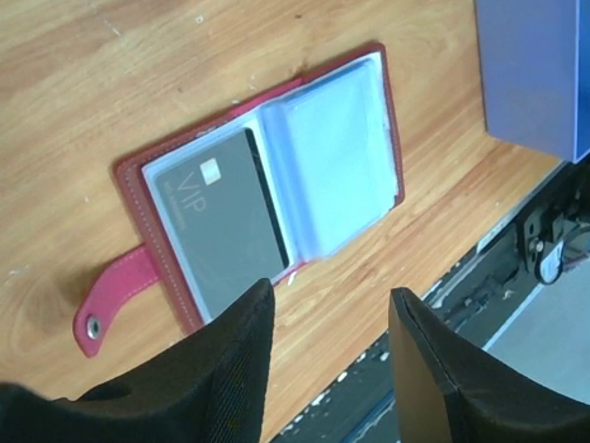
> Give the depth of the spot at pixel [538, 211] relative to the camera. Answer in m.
About 0.466 m
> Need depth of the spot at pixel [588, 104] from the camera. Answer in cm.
About 37.8 cm
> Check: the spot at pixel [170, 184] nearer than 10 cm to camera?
Nope
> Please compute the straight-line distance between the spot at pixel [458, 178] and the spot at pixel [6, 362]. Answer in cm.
About 29.7 cm
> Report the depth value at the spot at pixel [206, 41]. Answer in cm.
About 24.0 cm
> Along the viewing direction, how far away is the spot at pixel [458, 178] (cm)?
About 38.9 cm
